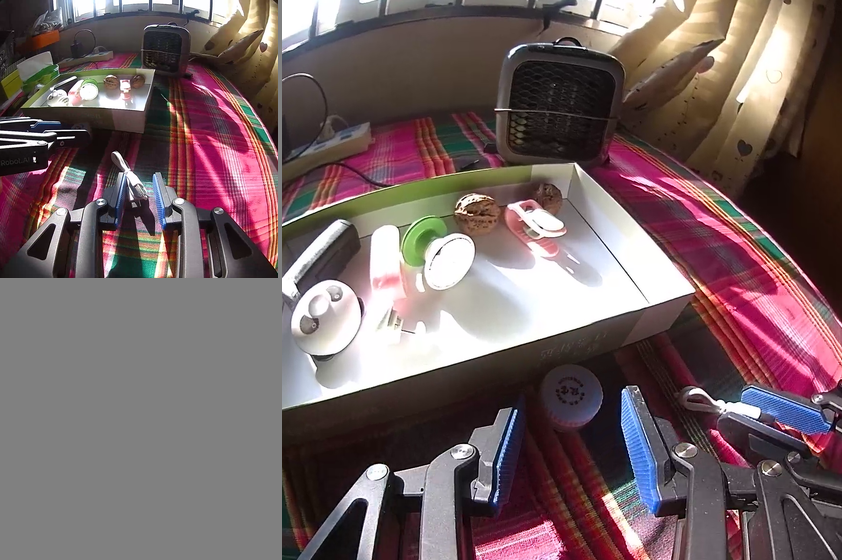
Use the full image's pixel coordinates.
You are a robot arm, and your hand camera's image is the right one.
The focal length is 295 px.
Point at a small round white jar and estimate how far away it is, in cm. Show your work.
Position in the image: (571, 396)
Edge pixels: (559, 366), (584, 424)
Apparent span = √((584 − 559)² + (424 − 366)²) = 63 px
Real span ≈ 2.7 cm
Depth = focal length × real span ÷ apparent span = 295 × 2.7 ÷ 63 = 12.6 cm
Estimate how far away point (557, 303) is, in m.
0.17
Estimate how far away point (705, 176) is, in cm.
75.6
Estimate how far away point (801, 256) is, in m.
0.71
